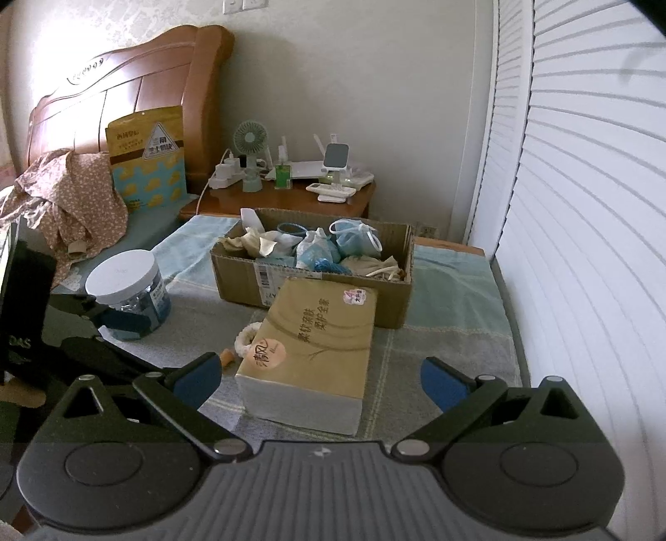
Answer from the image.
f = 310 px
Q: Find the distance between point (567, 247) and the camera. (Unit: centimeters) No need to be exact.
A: 24 cm
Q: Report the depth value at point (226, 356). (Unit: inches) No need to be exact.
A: 12 in
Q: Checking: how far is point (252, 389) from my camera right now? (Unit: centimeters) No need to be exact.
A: 22 cm
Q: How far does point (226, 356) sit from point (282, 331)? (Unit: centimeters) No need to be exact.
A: 8 cm
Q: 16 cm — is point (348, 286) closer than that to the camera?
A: No
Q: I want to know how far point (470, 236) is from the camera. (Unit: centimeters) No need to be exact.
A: 90 cm
